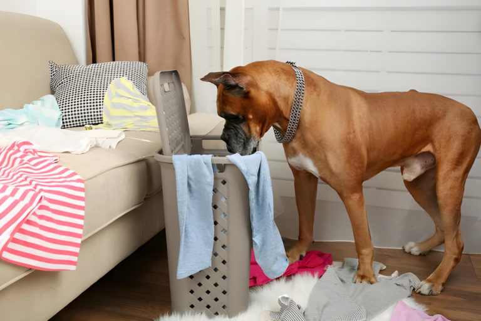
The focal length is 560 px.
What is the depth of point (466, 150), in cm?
193.0
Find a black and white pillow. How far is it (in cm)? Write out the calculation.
Position in the image: (90, 88)
Opposite edges: (57, 100), (146, 66)
Apparent size = sqrt((146 - 57)^2 + (100 - 66)^2) = 95 px
Physical size: about 39.0 cm
Depth = focal length * physical size / apparent size = 560 * 39.0 / 95 = 229.9 cm
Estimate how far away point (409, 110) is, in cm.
193.1
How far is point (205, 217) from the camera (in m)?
1.612
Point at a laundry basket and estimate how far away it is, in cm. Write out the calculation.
Position in the image: (225, 211)
Opposite edges: (171, 72), (229, 316)
Apparent size = sqrt((229 - 171)^2 + (316 - 72)^2) = 251 px
Physical size: about 74.6 cm
Depth = focal length * physical size / apparent size = 560 * 74.6 / 251 = 166.4 cm
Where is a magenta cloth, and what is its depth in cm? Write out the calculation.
Position in the image: (295, 268)
Opposite edges: (249, 276), (332, 259)
Apparent size = sqrt((332 - 249)^2 + (276 - 259)^2) = 85 px
Physical size: about 31.1 cm
Depth = focal length * physical size / apparent size = 560 * 31.1 / 85 = 204.9 cm
